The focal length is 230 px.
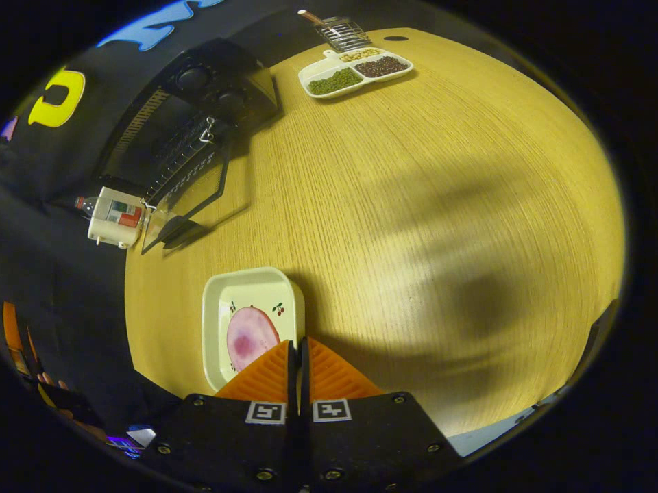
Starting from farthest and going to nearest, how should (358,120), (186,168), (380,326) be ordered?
(186,168) > (358,120) > (380,326)

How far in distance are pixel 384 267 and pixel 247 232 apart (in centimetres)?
15.0

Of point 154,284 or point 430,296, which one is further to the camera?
point 154,284

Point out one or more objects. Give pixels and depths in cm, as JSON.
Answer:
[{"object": "tabletop", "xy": [416, 205], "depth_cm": 15.1}]

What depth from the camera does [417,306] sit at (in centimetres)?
13.5

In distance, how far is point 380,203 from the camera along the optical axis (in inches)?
6.50

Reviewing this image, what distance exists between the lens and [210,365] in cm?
16.4

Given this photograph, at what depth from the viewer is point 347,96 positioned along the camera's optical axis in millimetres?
209

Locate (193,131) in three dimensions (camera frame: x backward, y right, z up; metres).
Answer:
(-0.292, -0.235, 0.245)

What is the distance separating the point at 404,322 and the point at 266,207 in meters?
0.178

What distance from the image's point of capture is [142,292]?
35.5 cm

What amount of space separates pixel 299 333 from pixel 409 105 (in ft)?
0.826

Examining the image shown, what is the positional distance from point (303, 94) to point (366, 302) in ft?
1.040

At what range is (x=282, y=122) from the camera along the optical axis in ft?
0.819

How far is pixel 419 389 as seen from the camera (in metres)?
0.114

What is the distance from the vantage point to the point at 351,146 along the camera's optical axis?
0.623 ft

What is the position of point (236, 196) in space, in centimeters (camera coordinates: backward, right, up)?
(-25.0, -11.3, 7.2)

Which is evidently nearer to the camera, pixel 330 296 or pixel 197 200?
pixel 330 296
